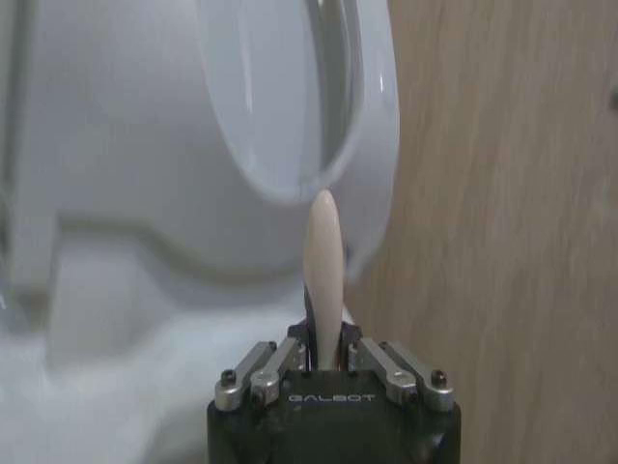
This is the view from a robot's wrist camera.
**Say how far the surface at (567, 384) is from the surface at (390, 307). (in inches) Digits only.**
12.8

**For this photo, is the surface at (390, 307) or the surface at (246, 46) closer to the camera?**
surface at (246, 46)

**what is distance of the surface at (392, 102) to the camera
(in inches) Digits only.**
15.7

